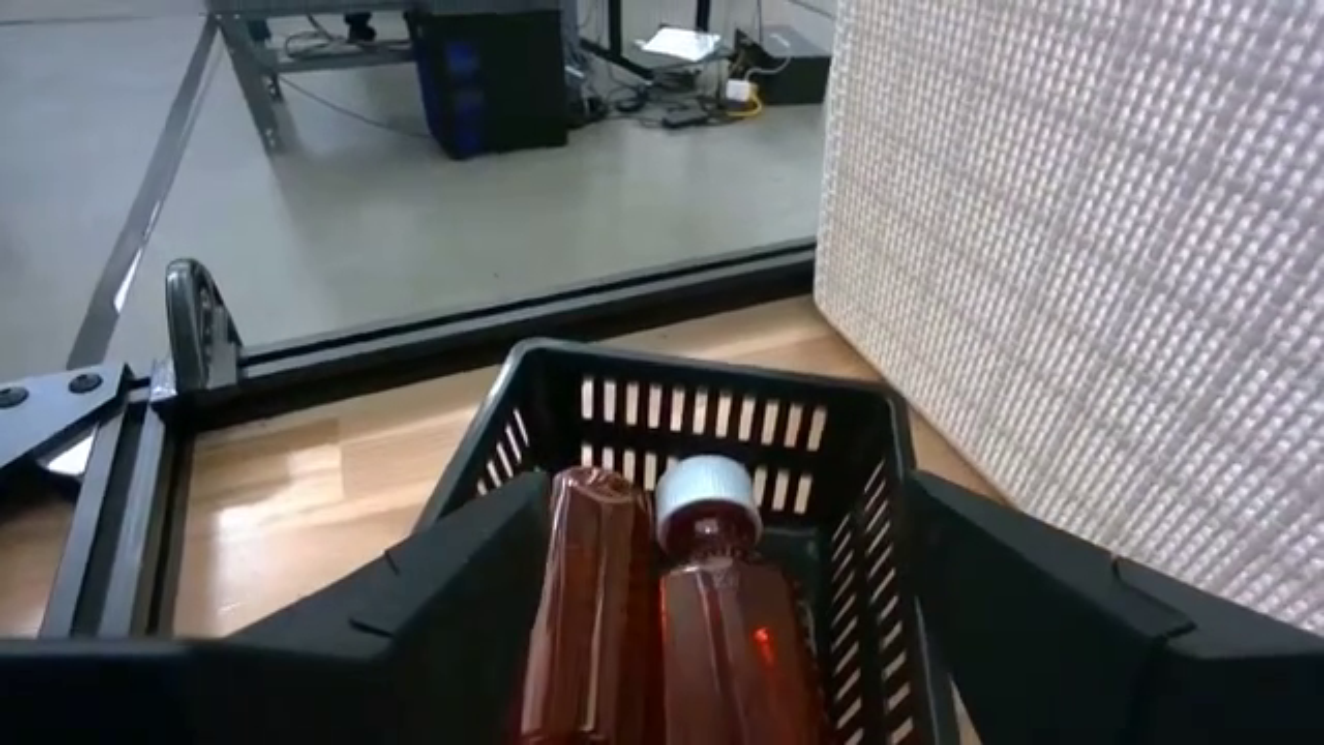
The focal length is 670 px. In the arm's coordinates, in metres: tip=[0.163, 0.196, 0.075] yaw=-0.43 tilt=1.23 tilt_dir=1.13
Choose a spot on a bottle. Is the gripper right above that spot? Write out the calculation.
Bottle: pixel (586, 702)
Going straight down, the gripper lands at: (712, 629)
Offset right in the image ≈ -0.025 m
Offset up in the image ≈ -0.013 m
Image right, in the arm's axes = (cos(yaw), sin(yaw)) = (cos(-0.43), sin(-0.43)) = (0.909, -0.417)
Image up, in the arm's axes = (-sin(yaw), cos(yaw)) = (0.417, 0.909)
Move = offset right · image right + offset up · image up = -0.025 · (0.909, -0.417) + (-0.013) · (0.417, 0.909) = (-0.028, -0.001) m
Target = tip + move = (0.163, 0.196) + (-0.028, -0.001) = (0.135, 0.195) m
Distance to move = √((-0.028)² + (-0.001)²) = 0.028 m
Lined up (within 0.02 m)? 0.028 ≥ 0.02, so no
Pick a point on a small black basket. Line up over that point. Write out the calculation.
Small black basket: pixel (590, 404)
Going straight down, the gripper lands at: (712, 629)
Offset right in the image ≈ -0.034 m
Offset up in the image ≈ 0.086 m
Image right, in the arm's axes = (cos(yaw), sin(yaw)) = (cos(-0.43), sin(-0.43)) = (0.909, -0.417)
Image up, in the arm's axes = (-sin(yaw), cos(yaw)) = (0.417, 0.909)
Move = offset right · image right + offset up · image up = -0.034 · (0.909, -0.417) + 0.086 · (0.417, 0.909) = (0.005, 0.092) m
Target = tip + move = (0.163, 0.196) + (0.005, 0.092) = (0.168, 0.288) m
Distance to move = √(0.005² + 0.092²) = 0.092 m
Lined up before the move (within 0.02 m)? 0.092 ≥ 0.02, so no
